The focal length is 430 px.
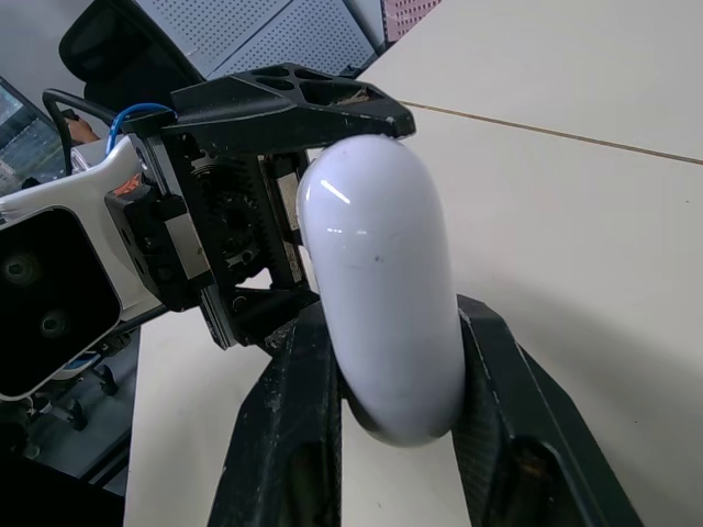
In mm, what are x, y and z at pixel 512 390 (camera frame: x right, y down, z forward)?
(23, 18, 60)

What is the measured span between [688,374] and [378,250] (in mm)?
154

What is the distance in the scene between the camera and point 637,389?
15.8cm

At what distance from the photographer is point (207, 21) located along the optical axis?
1118 millimetres

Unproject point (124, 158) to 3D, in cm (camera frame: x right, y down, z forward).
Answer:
(-7.2, -3.4, 13.5)

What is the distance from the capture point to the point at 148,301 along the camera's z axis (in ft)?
0.478

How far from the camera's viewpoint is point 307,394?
61mm

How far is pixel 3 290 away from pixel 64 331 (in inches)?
0.73

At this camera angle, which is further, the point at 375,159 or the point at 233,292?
the point at 233,292

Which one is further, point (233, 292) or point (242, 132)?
point (233, 292)

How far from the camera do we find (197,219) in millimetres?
126

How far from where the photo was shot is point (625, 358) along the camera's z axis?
16.7 cm

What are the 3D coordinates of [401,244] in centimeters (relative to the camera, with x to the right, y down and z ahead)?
(0.7, -0.3, 6.1)

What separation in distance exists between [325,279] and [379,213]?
0.014 m

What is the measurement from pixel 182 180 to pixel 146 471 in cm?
26.3

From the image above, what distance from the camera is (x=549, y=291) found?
207 millimetres

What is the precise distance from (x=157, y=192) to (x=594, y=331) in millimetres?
179

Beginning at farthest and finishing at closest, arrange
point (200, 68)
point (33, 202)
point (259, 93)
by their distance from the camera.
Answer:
1. point (200, 68)
2. point (33, 202)
3. point (259, 93)

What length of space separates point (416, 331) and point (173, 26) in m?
1.307

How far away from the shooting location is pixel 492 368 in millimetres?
64

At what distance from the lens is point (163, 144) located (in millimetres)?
118

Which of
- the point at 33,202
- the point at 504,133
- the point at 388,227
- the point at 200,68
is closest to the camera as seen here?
the point at 388,227

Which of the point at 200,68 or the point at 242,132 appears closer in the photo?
the point at 242,132
